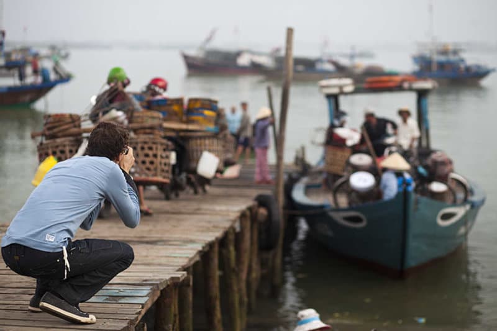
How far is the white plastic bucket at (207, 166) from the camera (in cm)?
1046.9
